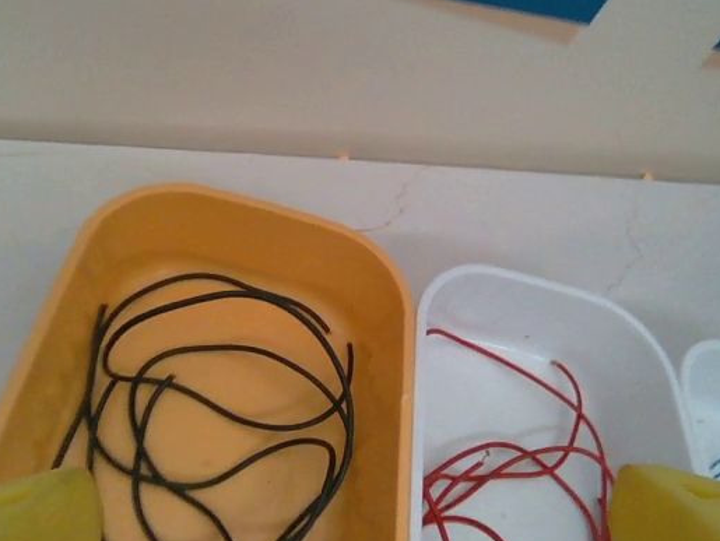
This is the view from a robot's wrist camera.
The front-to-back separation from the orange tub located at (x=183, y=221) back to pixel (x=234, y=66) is 5.2 cm.
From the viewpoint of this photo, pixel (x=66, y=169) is 33.4 cm away.
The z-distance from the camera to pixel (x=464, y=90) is 40.5 cm.
